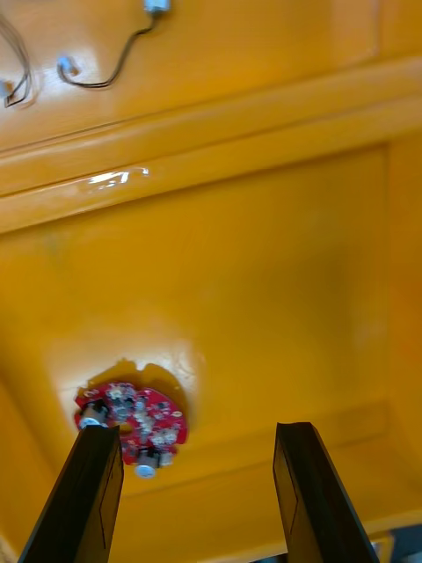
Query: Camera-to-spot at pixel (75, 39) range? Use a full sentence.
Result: In this image, the depth of the spot at pixel (75, 39) is roughly 18.1 centimetres.
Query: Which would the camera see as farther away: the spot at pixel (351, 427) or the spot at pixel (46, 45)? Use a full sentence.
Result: Of the spot at pixel (351, 427) and the spot at pixel (46, 45), the one with the larger depth is the spot at pixel (351, 427).
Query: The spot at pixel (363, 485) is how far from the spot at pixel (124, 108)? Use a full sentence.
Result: The spot at pixel (363, 485) lies at a distance from the spot at pixel (124, 108) of about 34.1 centimetres.
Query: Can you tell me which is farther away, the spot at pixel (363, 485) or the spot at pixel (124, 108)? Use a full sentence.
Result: Depth comparison of the spot at pixel (363, 485) and the spot at pixel (124, 108): the farther is the spot at pixel (363, 485).
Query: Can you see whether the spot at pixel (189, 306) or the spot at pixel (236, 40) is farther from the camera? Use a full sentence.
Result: Ranking the spot at pixel (189, 306) and the spot at pixel (236, 40) by depth, the farther comes out as the spot at pixel (189, 306).
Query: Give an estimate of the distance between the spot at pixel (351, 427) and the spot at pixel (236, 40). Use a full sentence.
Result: The distance of the spot at pixel (351, 427) from the spot at pixel (236, 40) is about 31.4 centimetres.
